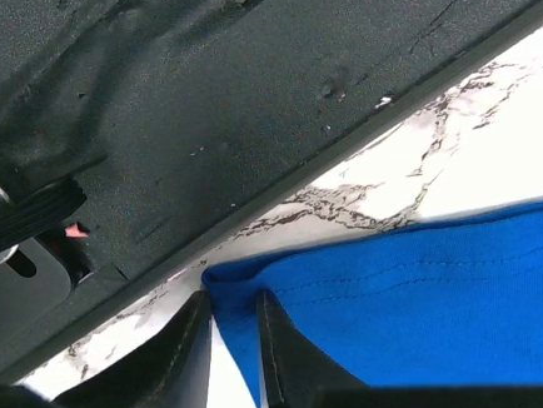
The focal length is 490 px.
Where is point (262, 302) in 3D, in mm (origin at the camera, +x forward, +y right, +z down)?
(137, -3, 28)

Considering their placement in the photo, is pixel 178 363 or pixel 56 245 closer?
pixel 178 363

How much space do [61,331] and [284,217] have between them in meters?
0.083

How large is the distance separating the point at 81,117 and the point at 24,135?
17mm

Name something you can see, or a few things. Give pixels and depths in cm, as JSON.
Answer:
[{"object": "black mounting rail", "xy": [288, 84], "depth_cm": 12.7}]

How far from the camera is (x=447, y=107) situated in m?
0.129

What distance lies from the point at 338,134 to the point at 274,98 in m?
0.019

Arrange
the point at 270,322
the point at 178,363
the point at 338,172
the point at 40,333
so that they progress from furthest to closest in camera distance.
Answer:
1. the point at 40,333
2. the point at 338,172
3. the point at 270,322
4. the point at 178,363

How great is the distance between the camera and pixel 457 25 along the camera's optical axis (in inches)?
4.81

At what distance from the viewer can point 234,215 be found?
0.460ft

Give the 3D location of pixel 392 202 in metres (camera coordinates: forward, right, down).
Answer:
(0.139, 0.034, 0.000)

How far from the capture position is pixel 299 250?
0.474 feet

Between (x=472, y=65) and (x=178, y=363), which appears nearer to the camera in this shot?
(x=178, y=363)

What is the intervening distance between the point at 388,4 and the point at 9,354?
0.157 meters

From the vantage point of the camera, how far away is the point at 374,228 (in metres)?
0.142

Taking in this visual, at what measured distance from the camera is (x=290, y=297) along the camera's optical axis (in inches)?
5.74

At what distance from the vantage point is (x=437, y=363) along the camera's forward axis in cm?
15.7

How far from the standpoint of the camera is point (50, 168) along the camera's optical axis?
0.132 meters
